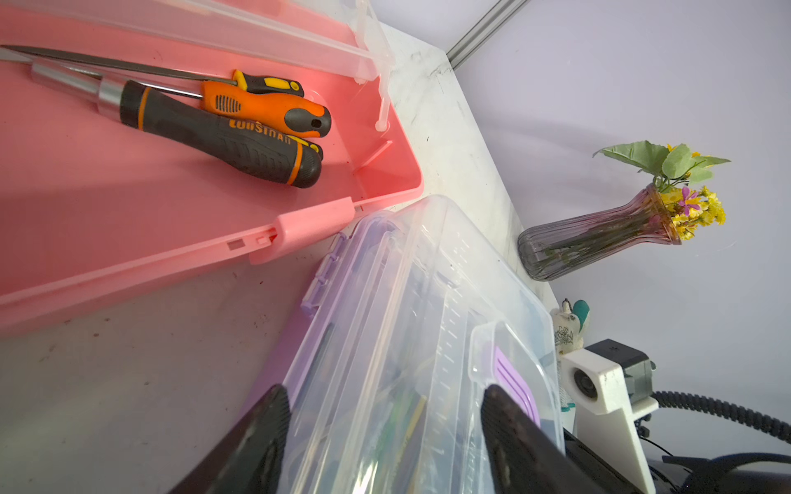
Prompt: relative position of the black ridged rubber grip @ (x=253, y=148) wrt fingertips in gripper coords
[a] 9.0cm to the right, 5.8cm down and 12.7cm forward [b] 9.0cm to the left, 5.8cm up and 12.7cm forward [c] 9.0cm to the right, 5.8cm up and 12.7cm forward [d] 9.0cm to the left, 5.8cm down and 12.7cm forward
Response: b

Prompt: gap between jaw tips and the pink toolbox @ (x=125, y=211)?
[a] 51.0cm [b] 35.0cm [c] 16.5cm [d] 24.1cm
Response: c

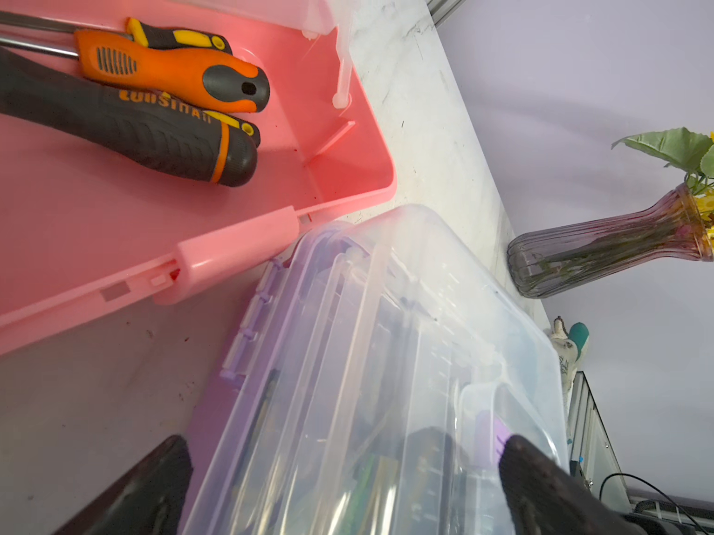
Prompt: relative position of the black ridged rubber grip @ (x=168, y=138) wrt fingertips in gripper coords
[a] 8.8cm to the right, 7.5cm down and 10.0cm forward [b] 8.8cm to the left, 7.5cm up and 10.0cm forward [c] 8.8cm to the left, 7.5cm down and 10.0cm forward [d] 8.8cm to the right, 7.5cm up and 10.0cm forward
Response: b

Prompt: gap between jaw tips and the pink toolbox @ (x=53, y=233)?
[a] 15.4cm [b] 8.1cm [c] 4.2cm
Response: a

